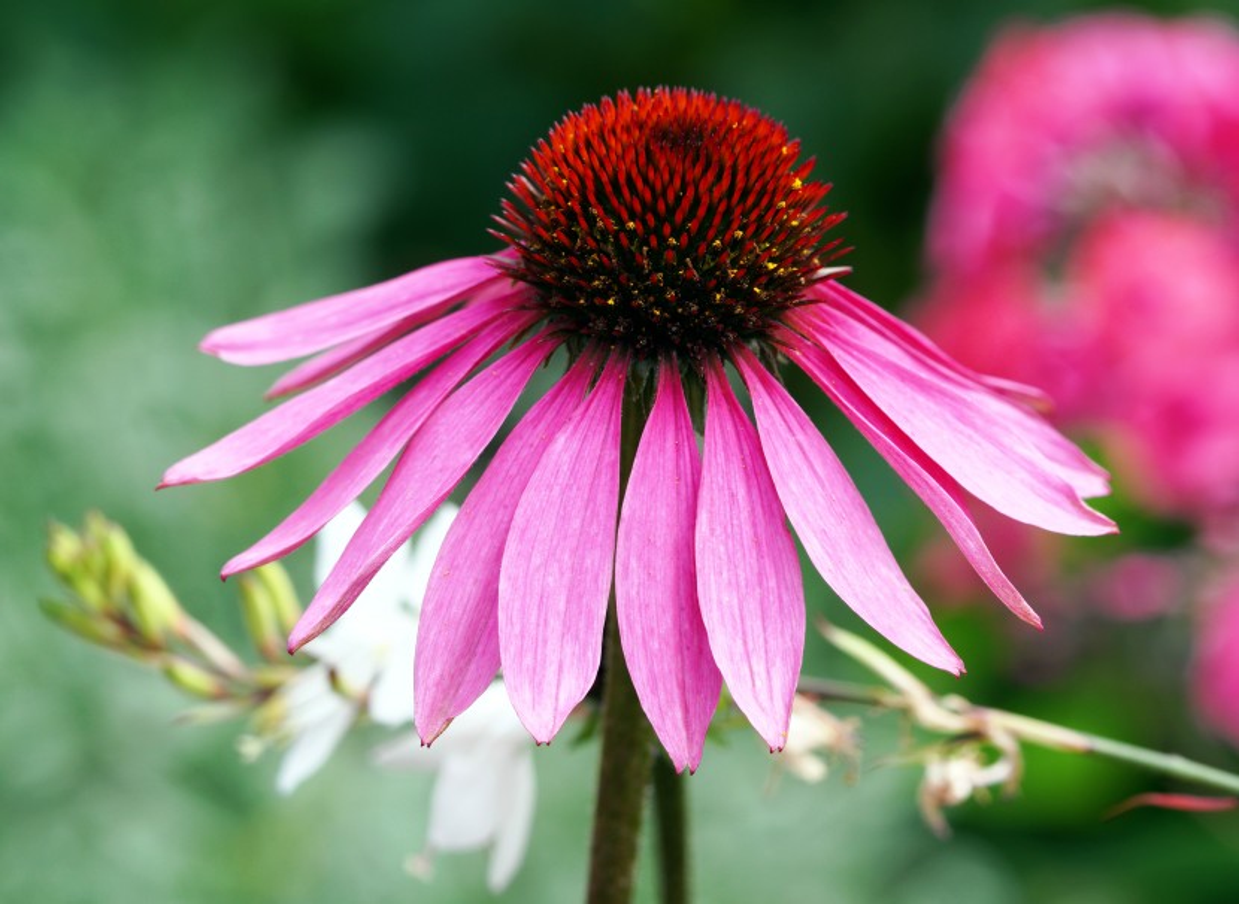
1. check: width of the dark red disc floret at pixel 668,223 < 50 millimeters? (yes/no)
yes
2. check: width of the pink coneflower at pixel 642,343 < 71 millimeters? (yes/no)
no
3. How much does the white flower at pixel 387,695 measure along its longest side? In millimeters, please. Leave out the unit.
41
